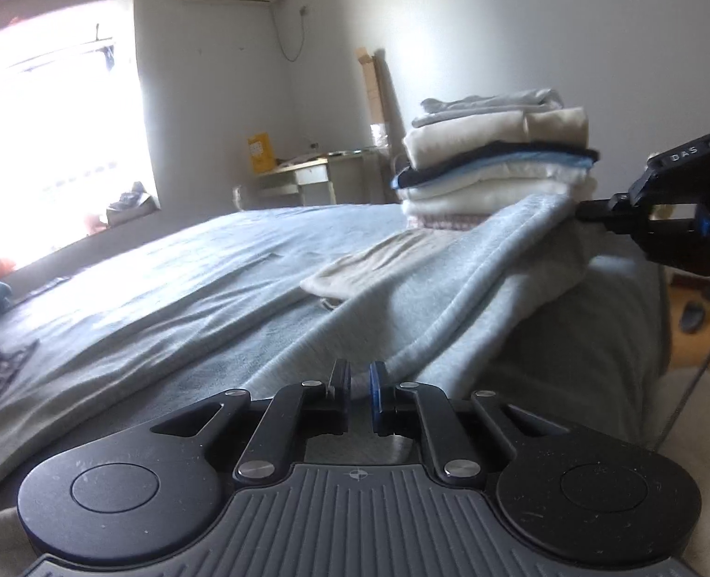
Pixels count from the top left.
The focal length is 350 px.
Q1. What depth would a depth sensor at the camera report for pixel [87, 426]?
A1. 8.9 in

Q2. Please determine whether pixel [81, 410] is closer to the camera than pixel [452, 425]. Yes or no?
A2. No

Q3. How far off is pixel [87, 426] from pixel [616, 130]?
A3. 72.3 in

Q4. Camera distance of pixel [481, 38]?
A4. 52.3 in

Q5. I want to know how far pixel [359, 195] is from the camera.
A5. 78.0 in

